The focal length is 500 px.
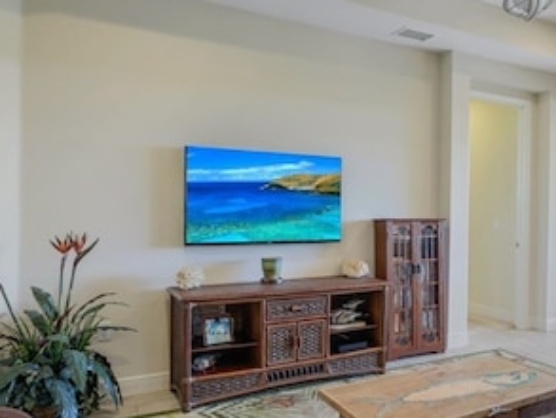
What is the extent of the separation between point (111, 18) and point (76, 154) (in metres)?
0.93

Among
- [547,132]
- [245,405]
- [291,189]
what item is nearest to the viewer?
[245,405]

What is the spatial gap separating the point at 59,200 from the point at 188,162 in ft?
2.62

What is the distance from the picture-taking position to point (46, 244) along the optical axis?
3.54m

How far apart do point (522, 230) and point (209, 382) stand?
11.6 feet

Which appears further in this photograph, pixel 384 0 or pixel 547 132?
pixel 547 132

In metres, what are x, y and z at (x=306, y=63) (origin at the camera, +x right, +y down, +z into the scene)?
(0.28, -1.16, 4.10)

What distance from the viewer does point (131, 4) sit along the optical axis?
3705 mm

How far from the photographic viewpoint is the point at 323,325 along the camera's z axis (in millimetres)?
3607

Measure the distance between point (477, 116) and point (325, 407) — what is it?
13.4ft

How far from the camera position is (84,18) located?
361cm

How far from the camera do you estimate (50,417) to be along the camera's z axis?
3.11 meters

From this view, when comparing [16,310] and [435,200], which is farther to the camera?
[435,200]

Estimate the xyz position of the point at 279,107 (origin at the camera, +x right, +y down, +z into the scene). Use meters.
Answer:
(0.07, -0.79, 4.03)

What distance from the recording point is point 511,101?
15.8 feet

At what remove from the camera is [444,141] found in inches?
172

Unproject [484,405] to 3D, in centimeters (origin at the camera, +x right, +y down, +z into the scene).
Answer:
(94, 89, 206)

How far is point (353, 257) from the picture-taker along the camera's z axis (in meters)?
4.18

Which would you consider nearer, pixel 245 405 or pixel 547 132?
pixel 245 405

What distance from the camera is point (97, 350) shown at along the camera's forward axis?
3612mm

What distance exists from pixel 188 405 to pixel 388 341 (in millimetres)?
1551

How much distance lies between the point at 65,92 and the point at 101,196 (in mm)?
679

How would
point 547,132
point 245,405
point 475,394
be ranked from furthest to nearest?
1. point 547,132
2. point 245,405
3. point 475,394
